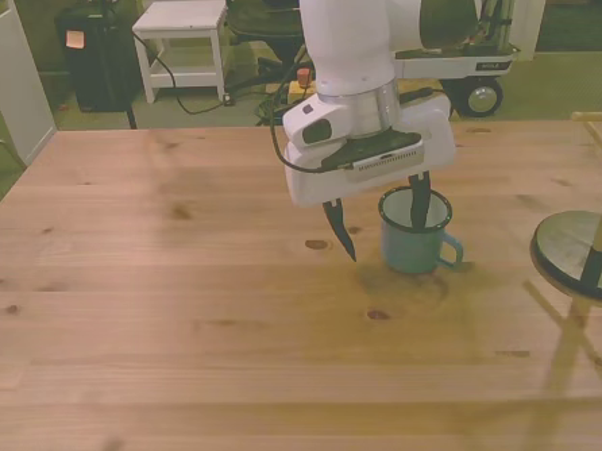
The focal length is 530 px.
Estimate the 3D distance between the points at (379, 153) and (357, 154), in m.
0.03
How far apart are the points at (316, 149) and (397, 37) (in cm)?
15.3
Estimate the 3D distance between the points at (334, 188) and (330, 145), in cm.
5.9
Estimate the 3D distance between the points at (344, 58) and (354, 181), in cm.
15.1
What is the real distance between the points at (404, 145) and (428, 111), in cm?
4.6
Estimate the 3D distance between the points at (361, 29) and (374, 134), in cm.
12.1
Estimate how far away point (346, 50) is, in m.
0.52
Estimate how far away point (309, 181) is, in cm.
59.9
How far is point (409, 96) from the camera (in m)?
0.59
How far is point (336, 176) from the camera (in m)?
0.60
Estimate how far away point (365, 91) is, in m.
0.55
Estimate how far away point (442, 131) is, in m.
0.60
